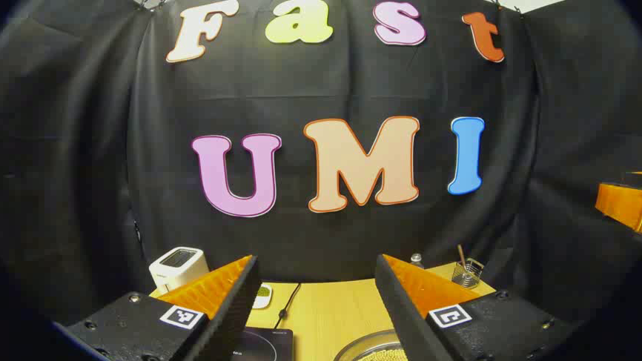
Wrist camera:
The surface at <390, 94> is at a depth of 65 centimetres.
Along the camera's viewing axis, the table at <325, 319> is 58 centimetres out.
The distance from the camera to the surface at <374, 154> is 67 centimetres.
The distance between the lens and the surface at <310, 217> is 73 centimetres.
